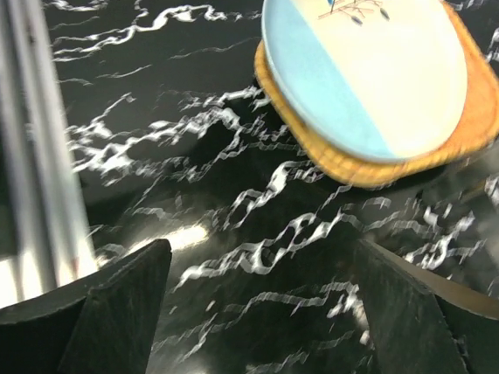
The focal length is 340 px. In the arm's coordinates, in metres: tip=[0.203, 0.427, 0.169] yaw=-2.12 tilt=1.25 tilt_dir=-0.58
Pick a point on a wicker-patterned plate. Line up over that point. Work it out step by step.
Wicker-patterned plate: at (481, 119)
Spot straight below the gripper: (246, 292)
Gap right in the picture ≈ 0.223 m
Gap up in the picture ≈ 0.159 m
Picture right, in the arm's axes = (cos(yaw), sin(yaw)) = (cos(-2.12), sin(-2.12)) = (-0.522, -0.853)
Picture up, in the arm's axes = (-sin(yaw), cos(yaw)) = (0.853, -0.522)
Move = gap right * picture right + gap up * picture up = 0.223 * (-0.522, -0.853) + 0.159 * (0.853, -0.522) = (0.019, -0.273) m
Goal = tip + move = (0.203, 0.427) + (0.019, -0.273) = (0.222, 0.154) m
Distance to move = sqrt(0.019^2 + (-0.273)^2) = 0.274 m
Lined up before the move (within 0.02 m)? 0.274 >= 0.02, so no
